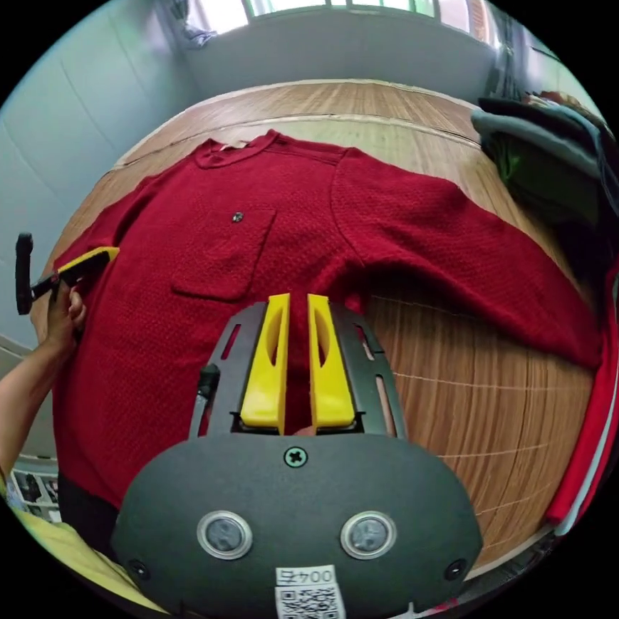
Q1. How much farther off is the point at [256, 172] than the point at [387, 200]?
A1. 0.059 m.

Q2. Tell me the distance from the viewpoint to the point at [456, 269].
A2. 0.174 m.

Q3. Which lies at a shorter distance from the camera: the point at [472, 347] or the point at [153, 255]?
A3. The point at [472, 347].

